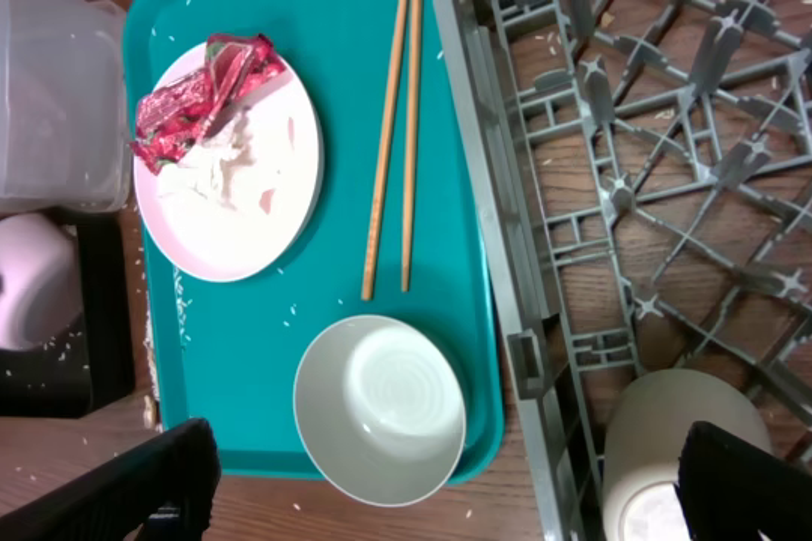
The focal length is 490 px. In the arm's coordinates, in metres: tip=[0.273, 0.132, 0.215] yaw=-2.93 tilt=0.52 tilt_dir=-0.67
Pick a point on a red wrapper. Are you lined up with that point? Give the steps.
Red wrapper: pixel (178, 111)
Going straight down, the gripper lands at: (567, 316)
Error right in the picture: about -0.288 m
Error up in the picture: about 0.142 m
Picture right, in the arm's axes = (cos(yaw), sin(yaw)) = (cos(-2.93), sin(-2.93)) = (-0.978, -0.210)
Picture up, in the arm's axes = (-sin(yaw), cos(yaw)) = (0.210, -0.978)
Move = error right * picture right + error up * picture up = -0.288 * (-0.978, -0.210) + 0.142 * (0.210, -0.978) = (0.311, -0.078) m
Target = tip + move = (0.273, 0.132) + (0.311, -0.078) = (0.584, 0.054) m
Distance to move = sqrt(0.311^2 + (-0.078)^2) = 0.321 m
Lined up (within 0.02 m)? 0.321 >= 0.02, so no
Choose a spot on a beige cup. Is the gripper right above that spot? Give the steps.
Beige cup: pixel (672, 398)
Going straight down, the gripper lands at: (567, 316)
Error right in the picture: about 0.053 m
Error up in the picture: about -0.026 m
Picture right, in the arm's axes = (cos(yaw), sin(yaw)) = (cos(-2.93), sin(-2.93)) = (-0.978, -0.210)
Picture up, in the arm's axes = (-sin(yaw), cos(yaw)) = (0.210, -0.978)
Move = error right * picture right + error up * picture up = 0.053 * (-0.978, -0.210) + (-0.026) * (0.210, -0.978) = (-0.057, 0.014) m
Target = tip + move = (0.273, 0.132) + (-0.057, 0.014) = (0.216, 0.146) m
Distance to move = sqrt((-0.057)^2 + 0.014^2) = 0.059 m
Lined up (within 0.02 m)? 0.059 >= 0.02, so no
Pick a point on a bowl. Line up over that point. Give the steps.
Bowl: pixel (379, 400)
Going straight down, the gripper lands at: (567, 316)
Error right in the picture: about -0.130 m
Error up in the picture: about -0.068 m
Picture right, in the arm's axes = (cos(yaw), sin(yaw)) = (cos(-2.93), sin(-2.93)) = (-0.978, -0.210)
Picture up, in the arm's axes = (-sin(yaw), cos(yaw)) = (0.210, -0.978)
Move = error right * picture right + error up * picture up = -0.130 * (-0.978, -0.210) + (-0.068) * (0.210, -0.978) = (0.113, 0.094) m
Target = tip + move = (0.273, 0.132) + (0.113, 0.094) = (0.386, 0.226) m
Distance to move = sqrt(0.113^2 + 0.094^2) = 0.147 m
Lined up to begin with (within 0.02 m)? 0.147 >= 0.02, so no
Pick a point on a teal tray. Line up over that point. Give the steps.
Teal tray: pixel (229, 347)
Going straight down, the gripper lands at: (567, 316)
Error right in the picture: about -0.274 m
Error up in the picture: about -0.043 m
Picture right, in the arm's axes = (cos(yaw), sin(yaw)) = (cos(-2.93), sin(-2.93)) = (-0.978, -0.210)
Picture up, in the arm's axes = (-sin(yaw), cos(yaw)) = (0.210, -0.978)
Move = error right * picture right + error up * picture up = -0.274 * (-0.978, -0.210) + (-0.043) * (0.210, -0.978) = (0.259, 0.100) m
Target = tip + move = (0.273, 0.132) + (0.259, 0.100) = (0.532, 0.232) m
Distance to move = sqrt(0.259^2 + 0.100^2) = 0.278 m
Lined up to begin with (within 0.02 m)? 0.278 >= 0.02, so no
